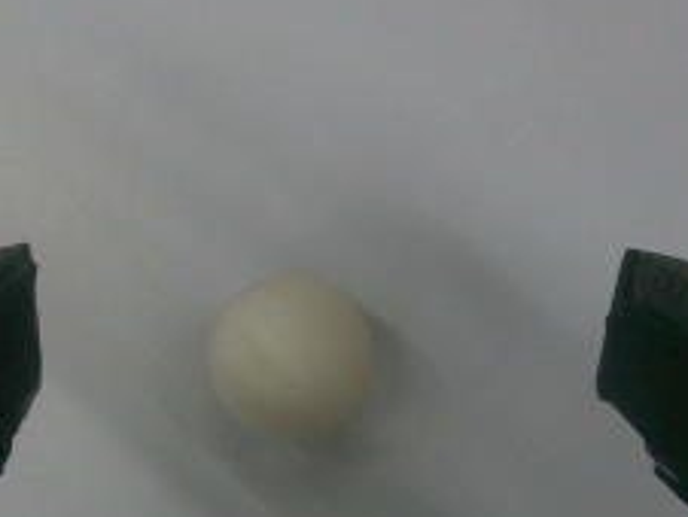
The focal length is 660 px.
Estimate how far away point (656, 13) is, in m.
0.227
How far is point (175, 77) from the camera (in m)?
0.220
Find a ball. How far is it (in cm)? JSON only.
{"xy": [290, 351], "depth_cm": 14.9}
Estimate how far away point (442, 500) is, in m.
0.170
